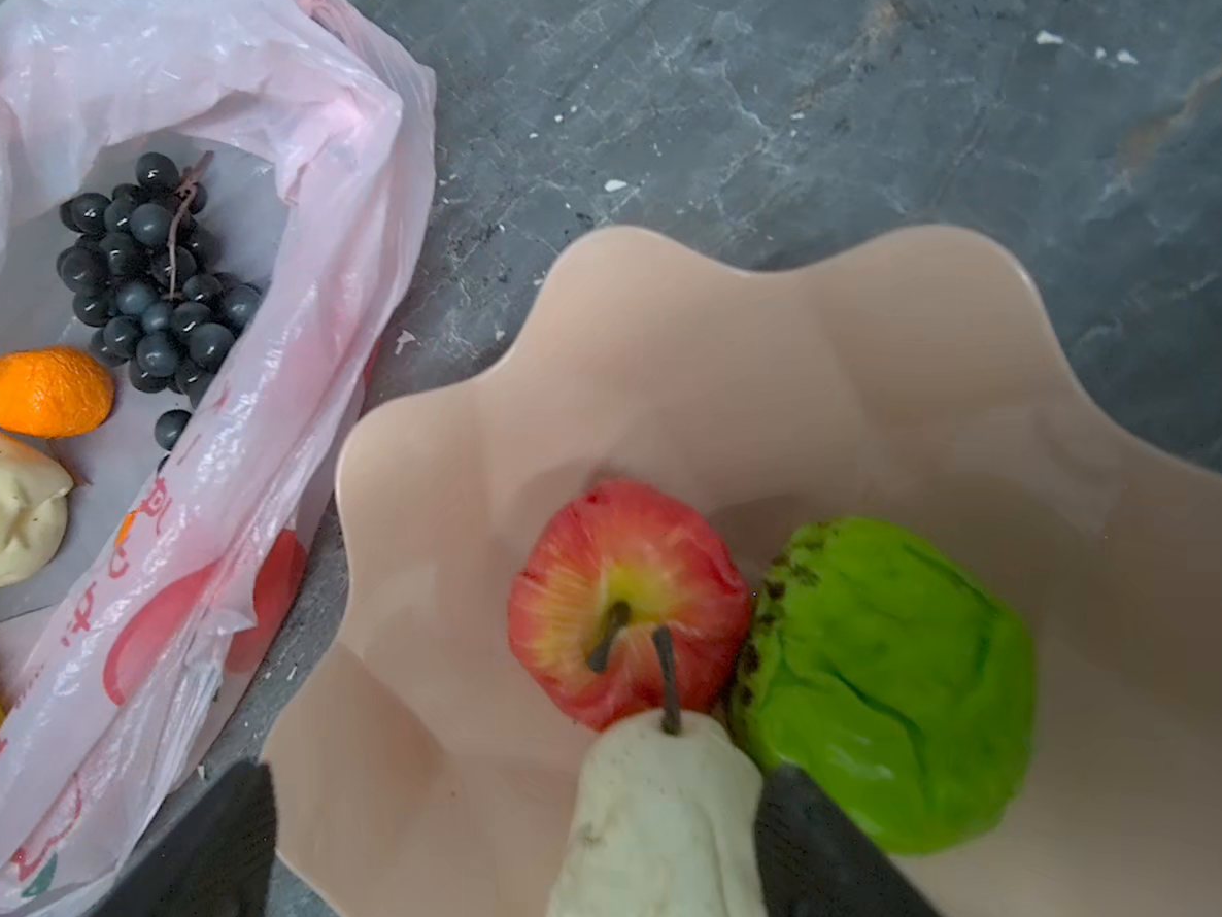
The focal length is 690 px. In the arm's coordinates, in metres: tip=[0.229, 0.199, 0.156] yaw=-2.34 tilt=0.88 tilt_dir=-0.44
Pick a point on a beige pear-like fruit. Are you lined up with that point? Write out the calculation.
Beige pear-like fruit: pixel (659, 860)
Spot straight below the gripper: (630, 743)
Offset right in the image ~ 0.005 m
Offset up in the image ~ -0.023 m
Image right, in the arm's axes = (cos(yaw), sin(yaw)) = (cos(-2.34), sin(-2.34)) = (-0.696, -0.718)
Image up, in the arm's axes = (-sin(yaw), cos(yaw)) = (0.718, -0.696)
Move = offset right * image right + offset up * image up = 0.005 * (-0.696, -0.718) + (-0.023) * (0.718, -0.696) = (-0.020, 0.012) m
Target = tip + move = (0.229, 0.199) + (-0.020, 0.012) = (0.209, 0.211) m
Length of the move = sqrt((-0.020)**2 + 0.012**2) = 0.023 m
Lined up (within 0.02 m)? 0.023 >= 0.02, so no
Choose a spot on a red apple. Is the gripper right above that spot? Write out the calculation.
Red apple: pixel (625, 596)
Spot straight below the gripper: (630, 743)
Offset right in the image ~ 0.000 m
Offset up in the image ~ 0.032 m
Image right, in the arm's axes = (cos(yaw), sin(yaw)) = (cos(-2.34), sin(-2.34)) = (-0.696, -0.718)
Image up, in the arm's axes = (-sin(yaw), cos(yaw)) = (0.718, -0.696)
Move = offset right * image right + offset up * image up = 0.000 * (-0.696, -0.718) + 0.032 * (0.718, -0.696) = (0.023, -0.022) m
Target = tip + move = (0.229, 0.199) + (0.023, -0.022) = (0.252, 0.177) m
Length of the move = sqrt(0.023**2 + (-0.022)**2) = 0.032 m
Lined up (within 0.02 m)? 0.032 >= 0.02, so no
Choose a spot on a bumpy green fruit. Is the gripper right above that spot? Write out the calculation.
Bumpy green fruit: pixel (893, 680)
Spot straight below the gripper: (630, 743)
Offset right in the image ~ 0.058 m
Offset up in the image ~ 0.012 m
Image right, in the arm's axes = (cos(yaw), sin(yaw)) = (cos(-2.34), sin(-2.34)) = (-0.696, -0.718)
Image up, in the arm's axes = (-sin(yaw), cos(yaw)) = (0.718, -0.696)
Move = offset right * image right + offset up * image up = 0.058 * (-0.696, -0.718) + 0.012 * (0.718, -0.696) = (-0.032, -0.050) m
Target = tip + move = (0.229, 0.199) + (-0.032, -0.050) = (0.197, 0.149) m
Length of the move = sqrt((-0.032)**2 + (-0.050)**2) = 0.059 m
Lined up (within 0.02 m)? 0.059 >= 0.02, so no
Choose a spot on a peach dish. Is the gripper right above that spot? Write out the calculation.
Peach dish: pixel (1177, 582)
Spot straight below the gripper: (630, 743)
Offset right in the image ~ 0.124 m
Offset up in the image ~ 0.031 m
Image right, in the arm's axes = (cos(yaw), sin(yaw)) = (cos(-2.34), sin(-2.34)) = (-0.696, -0.718)
Image up, in the arm's axes = (-sin(yaw), cos(yaw)) = (0.718, -0.696)
Move = offset right * image right + offset up * image up = 0.124 * (-0.696, -0.718) + 0.031 * (0.718, -0.696) = (-0.064, -0.111) m
Target = tip + move = (0.229, 0.199) + (-0.064, -0.111) = (0.165, 0.088) m
Length of the move = sqrt((-0.064)**2 + (-0.111)**2) = 0.128 m
Lined up (within 0.02 m)? 0.128 >= 0.02, so no
